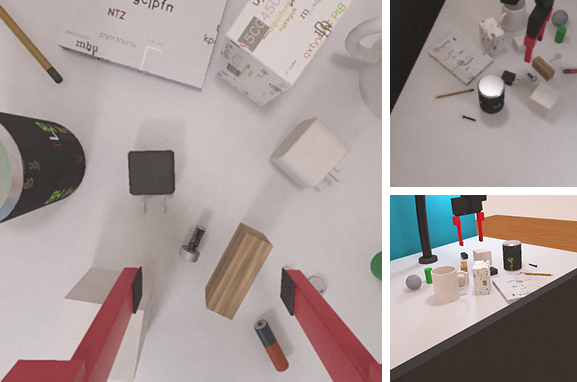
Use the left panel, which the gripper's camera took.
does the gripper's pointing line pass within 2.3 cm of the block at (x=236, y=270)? Nope.
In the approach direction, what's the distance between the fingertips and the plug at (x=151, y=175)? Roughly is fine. About 10 cm.
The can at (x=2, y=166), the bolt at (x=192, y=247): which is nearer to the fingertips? The bolt.
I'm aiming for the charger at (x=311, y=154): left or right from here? Right.
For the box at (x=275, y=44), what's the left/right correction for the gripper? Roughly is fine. Right: 4 cm.
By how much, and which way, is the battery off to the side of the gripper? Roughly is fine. Right: 6 cm.
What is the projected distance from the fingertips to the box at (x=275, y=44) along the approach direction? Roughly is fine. About 3 cm.
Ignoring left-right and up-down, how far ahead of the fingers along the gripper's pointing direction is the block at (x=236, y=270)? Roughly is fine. About 9 cm.
